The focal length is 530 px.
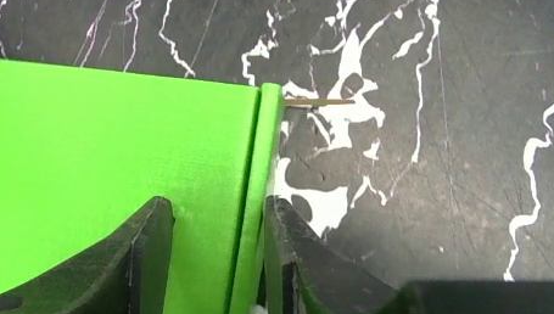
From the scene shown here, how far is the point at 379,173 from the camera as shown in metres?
0.171

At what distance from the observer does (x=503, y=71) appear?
17.1 centimetres

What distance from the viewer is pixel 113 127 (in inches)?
6.23

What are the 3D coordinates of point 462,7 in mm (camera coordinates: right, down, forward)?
(60, -49, 175)

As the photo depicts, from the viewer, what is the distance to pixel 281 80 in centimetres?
17.9

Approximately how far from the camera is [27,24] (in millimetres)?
193

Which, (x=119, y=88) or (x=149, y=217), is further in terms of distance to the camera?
(x=119, y=88)

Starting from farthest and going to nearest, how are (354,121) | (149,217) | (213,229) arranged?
(354,121) → (213,229) → (149,217)

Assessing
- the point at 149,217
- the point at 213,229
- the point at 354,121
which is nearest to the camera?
the point at 149,217

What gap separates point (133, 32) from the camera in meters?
0.188

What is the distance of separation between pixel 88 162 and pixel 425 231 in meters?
0.106

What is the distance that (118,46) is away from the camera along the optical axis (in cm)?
18.8

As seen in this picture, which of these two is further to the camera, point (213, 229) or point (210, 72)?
point (210, 72)

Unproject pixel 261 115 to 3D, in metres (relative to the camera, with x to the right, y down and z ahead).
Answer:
(-0.005, -0.013, 0.157)

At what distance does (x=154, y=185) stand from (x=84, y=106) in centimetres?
3.4

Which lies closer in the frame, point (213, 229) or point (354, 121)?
point (213, 229)

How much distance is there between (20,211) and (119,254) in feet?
0.259

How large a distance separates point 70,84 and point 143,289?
82 millimetres

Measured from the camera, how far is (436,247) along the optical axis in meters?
0.166

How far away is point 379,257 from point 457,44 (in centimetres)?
7.3

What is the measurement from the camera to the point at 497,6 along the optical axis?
0.174 metres

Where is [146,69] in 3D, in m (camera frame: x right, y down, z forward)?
(-0.047, -0.031, 0.185)

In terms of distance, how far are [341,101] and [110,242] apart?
0.317ft
